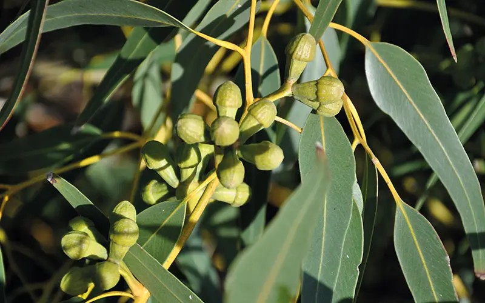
Q: Tell me the distance from the camera to the green leaf @ (160, 228). Give it in centimetres. Format: JSON
A: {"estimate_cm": 40.1}
Q: What distance is the yellow stem @ (191, 223) from the camera at? Give it in centimetres. Format: JSON
A: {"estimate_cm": 38.7}
Q: What's the z-distance of the cluster of flower buds @ (211, 148) from the camera? Give it in centimetres. Format: JSON
A: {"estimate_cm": 40.6}
Q: distance from camera to pixel (169, 252)? Give it in centimetres. Format: JSON
A: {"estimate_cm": 39.4}
Q: From where this photo was taken, how far away is the ribbed bud @ (299, 55)? Give it in centimetres. Format: JSON
A: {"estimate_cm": 39.3}
Q: how far away is the green leaf @ (160, 228) from the ribbed bud @ (299, 55)
Give it in centimetres. Format: JSON
A: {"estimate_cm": 9.0}
Q: What's the camera's distance to the gum nut @ (160, 162)? Give it in centimetres. Format: JSON
A: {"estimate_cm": 40.0}
